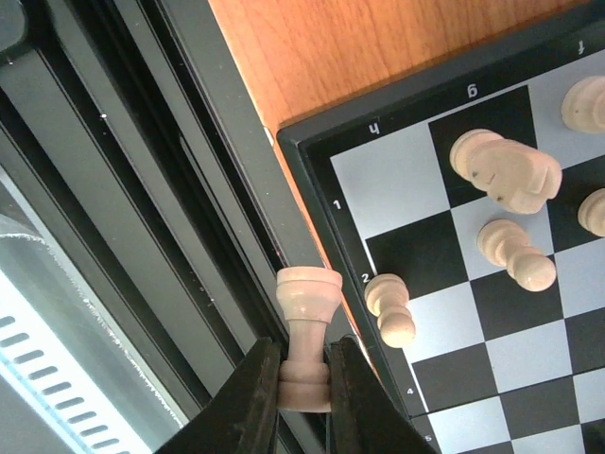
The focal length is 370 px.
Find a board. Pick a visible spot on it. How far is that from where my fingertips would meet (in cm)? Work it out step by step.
Where the fingertips would meet: at (306, 357), depth ≈ 9.5 cm
Board: at (501, 373), depth ≈ 15.8 cm
Forward = object depth - fingertip depth = 15.8 - 9.5 = 6.3 cm
Right of the fingertips ≈ 8.5 cm
Down from the fingertips ≈ 3.0 cm
Straight-line distance = sqrt(forward^2 + right^2 + down^2) = sqrt(6.3^2 + 8.5^2 + 3.0^2) = 11.0 cm
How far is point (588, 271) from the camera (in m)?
0.138
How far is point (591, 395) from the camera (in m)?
0.163
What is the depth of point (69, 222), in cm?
15.3
